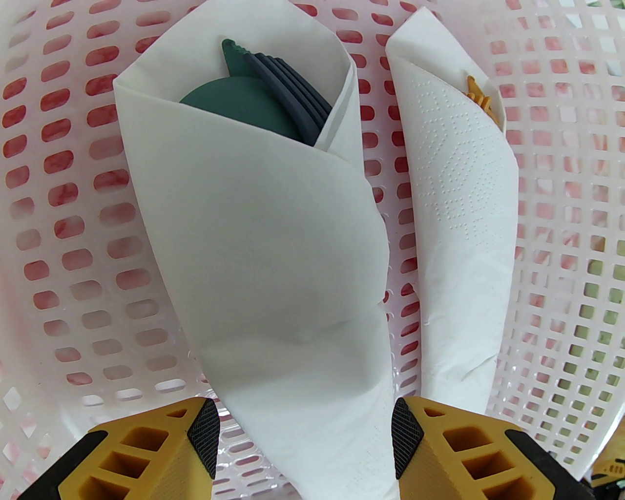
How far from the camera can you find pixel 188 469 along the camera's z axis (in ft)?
0.206

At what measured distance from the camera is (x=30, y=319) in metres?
0.069

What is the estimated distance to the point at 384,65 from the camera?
0.100 meters

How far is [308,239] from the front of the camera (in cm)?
6.8

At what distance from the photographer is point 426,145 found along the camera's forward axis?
0.098 m

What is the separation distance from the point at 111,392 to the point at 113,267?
0.044 meters

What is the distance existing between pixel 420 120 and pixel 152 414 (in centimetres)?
11.9

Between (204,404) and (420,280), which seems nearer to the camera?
(204,404)

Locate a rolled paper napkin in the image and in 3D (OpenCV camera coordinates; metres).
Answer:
(264, 244), at (-0.008, -0.001, 0.066)

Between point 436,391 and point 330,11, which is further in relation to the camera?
point 436,391

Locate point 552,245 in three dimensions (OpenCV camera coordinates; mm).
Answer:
(117, -3, 121)

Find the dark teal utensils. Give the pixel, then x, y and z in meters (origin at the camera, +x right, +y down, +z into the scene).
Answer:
(235,93), at (-0.017, -0.038, 0.072)

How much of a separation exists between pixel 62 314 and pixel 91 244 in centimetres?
2.5

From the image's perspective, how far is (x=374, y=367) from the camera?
0.085 meters

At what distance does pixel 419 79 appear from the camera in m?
0.088

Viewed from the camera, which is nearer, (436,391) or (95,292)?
(95,292)

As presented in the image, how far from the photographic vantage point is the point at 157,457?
0.183 ft

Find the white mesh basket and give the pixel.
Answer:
[59,195]

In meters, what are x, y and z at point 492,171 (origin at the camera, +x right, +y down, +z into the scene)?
(0.063, -0.027, 0.095)

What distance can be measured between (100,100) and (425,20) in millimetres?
118
